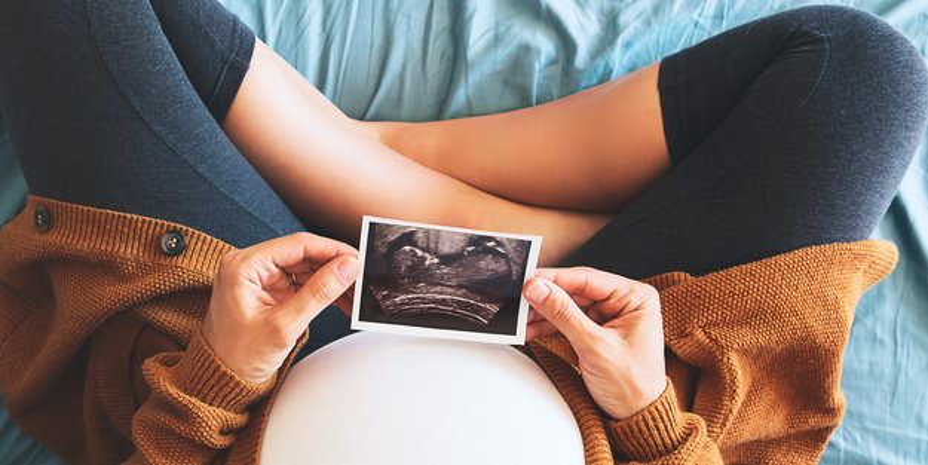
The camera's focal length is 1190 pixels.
what is distance of the point at x=458, y=210 to the camera
In cm, please. Roughly is fine.
Answer:
98 cm
Calculate the distance from the ultrasound photo at x=443, y=281 to the point at x=458, y=210. In cm, please. Roughly is fine.
Answer:
22 cm
The ultrasound photo is how far from the camera (cm)? Roughly is fine.
Answer:
76 cm
Not the pixel distance, the real one: how far is the point at x=806, y=98 from the point at x=417, y=51 (cm)? Roughly is fine.
Answer:
38 cm
